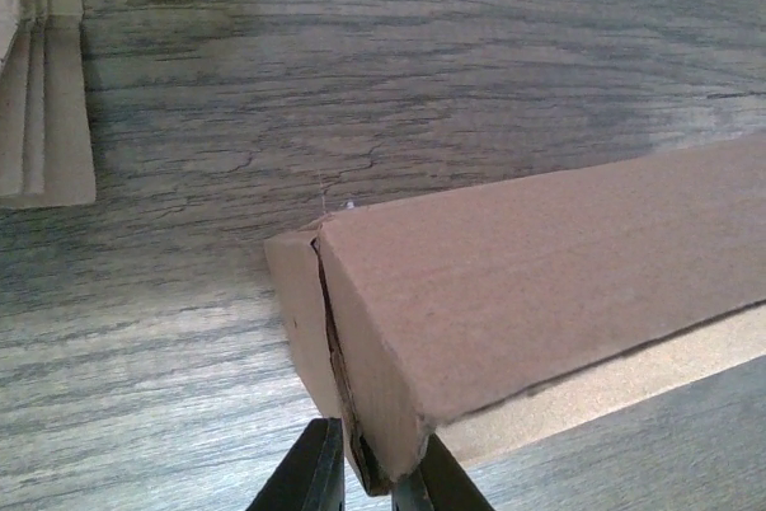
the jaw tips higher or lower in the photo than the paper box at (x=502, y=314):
lower
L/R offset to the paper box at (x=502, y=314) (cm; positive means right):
2.1
